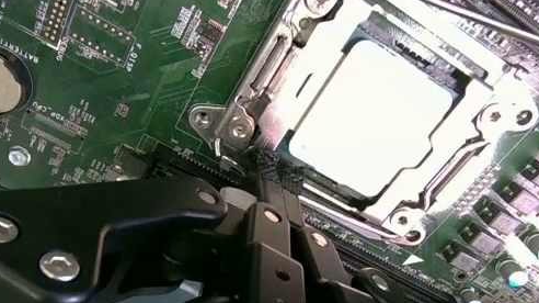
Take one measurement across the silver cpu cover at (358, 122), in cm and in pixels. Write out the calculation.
True span: about 7.3 cm
Opposite edges: (313, 205), (424, 5)
Span in the image = sqrt((424 - 313)^2 + (205 - 5)^2) = 229 px
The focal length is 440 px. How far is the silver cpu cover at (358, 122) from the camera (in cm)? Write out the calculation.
Depth = focal length * true span / span in the image = 440 * 7.3 / 229 = 14.0 cm
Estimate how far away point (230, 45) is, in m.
0.138
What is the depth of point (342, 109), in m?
0.139
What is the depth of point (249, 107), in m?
0.143
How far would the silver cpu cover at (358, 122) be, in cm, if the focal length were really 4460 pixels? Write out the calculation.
Depth = focal length * true span / span in the image = 4460 * 7.3 / 229 = 142.2 cm
